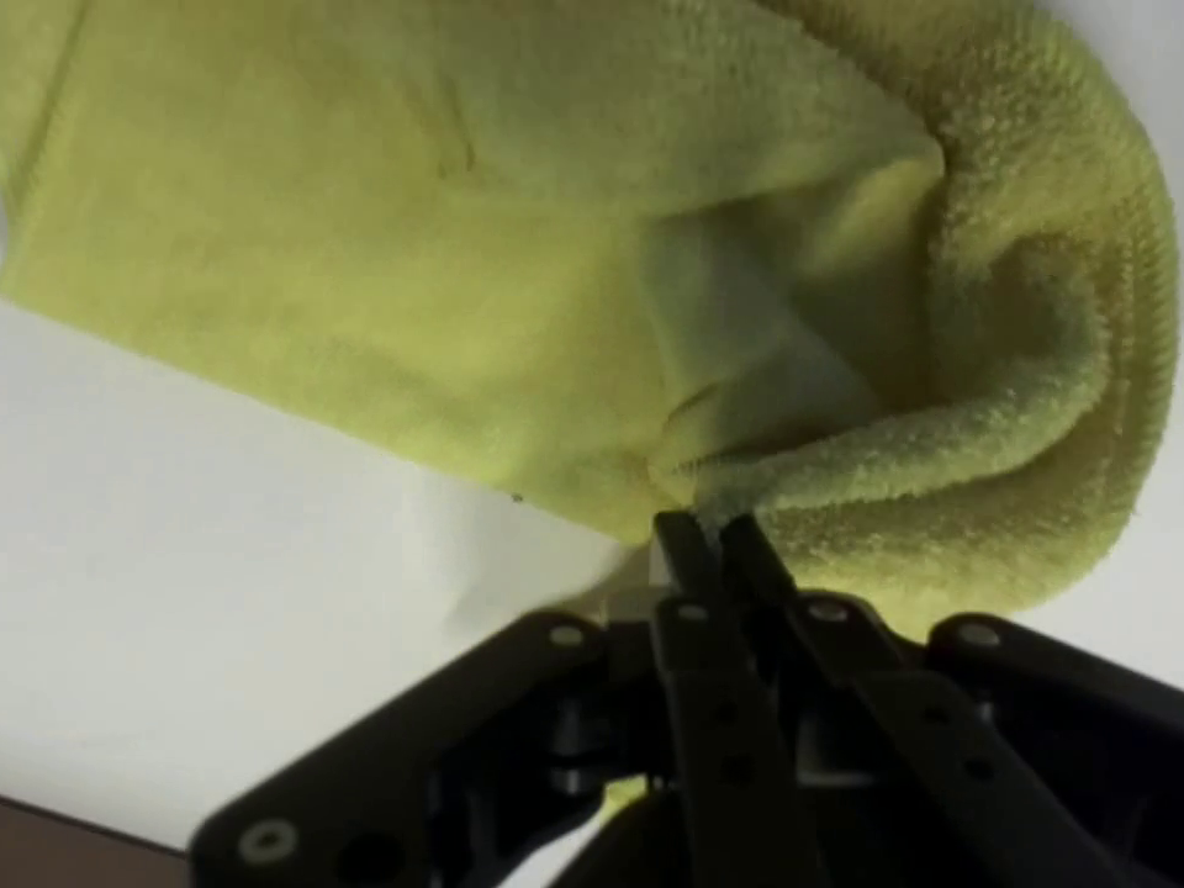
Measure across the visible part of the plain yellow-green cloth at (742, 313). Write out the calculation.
Real span ≈ 23.7 cm
Edges: (45, 313), (1174, 313)
Apparent span = 1174 − 45 = 1129 px
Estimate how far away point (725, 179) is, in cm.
16.2
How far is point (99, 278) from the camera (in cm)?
20.7
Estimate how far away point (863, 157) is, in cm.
15.5
